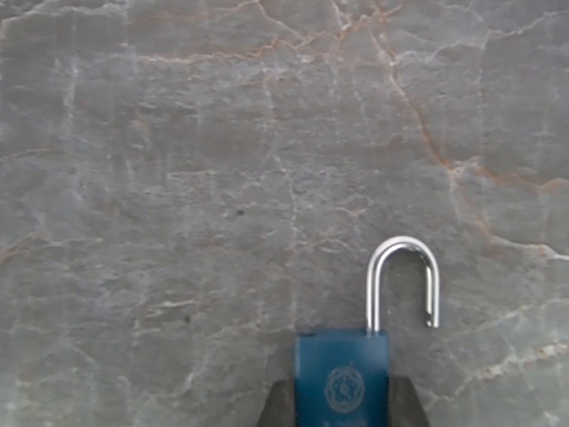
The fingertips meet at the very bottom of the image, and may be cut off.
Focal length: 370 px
Operator: Shift the hand to face the small blue padlock: how much over and up or down? A rough figure will do.
Robot: Right: 0 cm and up: 1 cm.
Operator: What translation, sideways and vertical only, points the jaws at the shackle? A rough figure will do.
Robot: Right: 2 cm and up: 3 cm.
Operator: Along the tool's pointing axis, how far past the tip is the shackle? A rough figure will do.
Robot: 3 cm.
